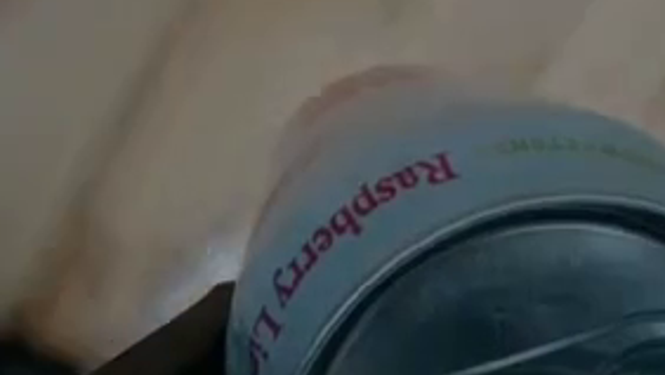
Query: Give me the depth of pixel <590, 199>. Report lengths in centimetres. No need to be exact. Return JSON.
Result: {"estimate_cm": 7}
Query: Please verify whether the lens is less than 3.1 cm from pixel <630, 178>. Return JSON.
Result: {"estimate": false}
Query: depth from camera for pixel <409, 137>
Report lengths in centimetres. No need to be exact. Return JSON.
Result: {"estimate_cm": 8}
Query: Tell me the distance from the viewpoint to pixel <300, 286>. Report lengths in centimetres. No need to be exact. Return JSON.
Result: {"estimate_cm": 7}
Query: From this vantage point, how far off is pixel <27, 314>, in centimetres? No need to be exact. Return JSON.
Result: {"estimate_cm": 35}
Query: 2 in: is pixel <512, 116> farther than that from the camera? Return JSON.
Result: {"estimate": true}
